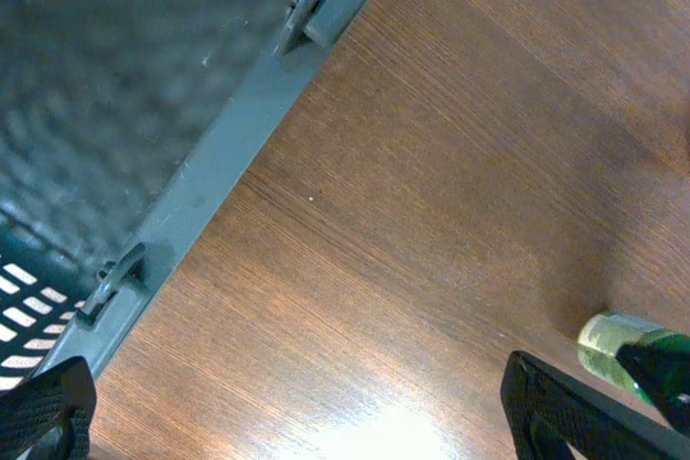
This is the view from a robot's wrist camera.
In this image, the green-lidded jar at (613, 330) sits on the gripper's right.
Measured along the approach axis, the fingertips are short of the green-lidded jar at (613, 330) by 24 cm.
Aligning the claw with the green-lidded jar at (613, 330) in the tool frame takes 30 cm to the right and 19 cm down.
